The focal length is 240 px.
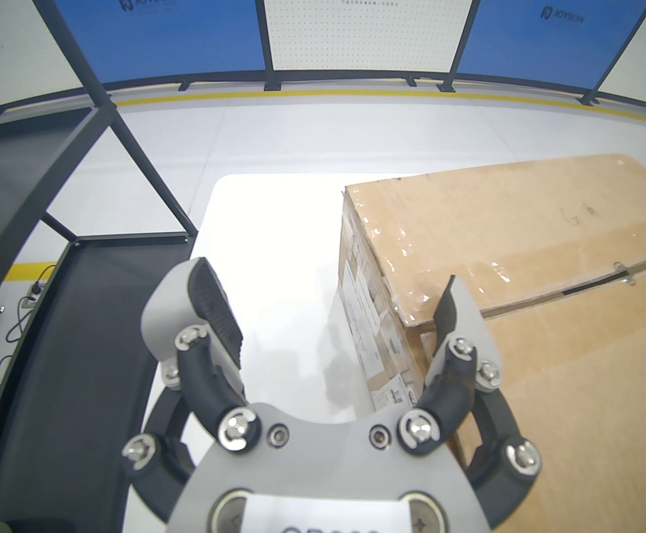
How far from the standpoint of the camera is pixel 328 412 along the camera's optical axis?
0.25 metres

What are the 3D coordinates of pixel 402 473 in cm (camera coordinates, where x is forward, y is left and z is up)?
(5.1, -1.7, -4.6)

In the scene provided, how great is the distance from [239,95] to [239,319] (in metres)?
2.21

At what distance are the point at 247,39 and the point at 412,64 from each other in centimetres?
127.9

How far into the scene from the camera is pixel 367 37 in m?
1.69

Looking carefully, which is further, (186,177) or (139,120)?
(139,120)

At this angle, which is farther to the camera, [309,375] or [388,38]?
[388,38]

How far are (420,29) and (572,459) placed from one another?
2.47 meters

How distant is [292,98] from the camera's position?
1845 millimetres

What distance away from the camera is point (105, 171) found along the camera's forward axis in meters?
1.37

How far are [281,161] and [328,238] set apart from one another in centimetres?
127.9

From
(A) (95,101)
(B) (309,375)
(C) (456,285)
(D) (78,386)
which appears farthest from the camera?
(D) (78,386)

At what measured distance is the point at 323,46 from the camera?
68.22 inches

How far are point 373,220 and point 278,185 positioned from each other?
0.984 ft

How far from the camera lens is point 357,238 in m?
0.18

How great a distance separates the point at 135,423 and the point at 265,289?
41.0 cm

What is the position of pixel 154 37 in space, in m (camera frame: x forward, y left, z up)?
(1.578, 1.254, 1.655)

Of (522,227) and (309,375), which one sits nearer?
(522,227)

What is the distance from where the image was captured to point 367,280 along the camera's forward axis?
0.566ft

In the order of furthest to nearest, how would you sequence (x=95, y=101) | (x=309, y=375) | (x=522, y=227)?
(x=95, y=101) > (x=309, y=375) > (x=522, y=227)

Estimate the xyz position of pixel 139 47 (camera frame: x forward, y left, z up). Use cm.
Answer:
(161.6, 139.3, 162.2)

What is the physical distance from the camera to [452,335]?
0.298 feet

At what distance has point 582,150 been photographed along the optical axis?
5.238 feet
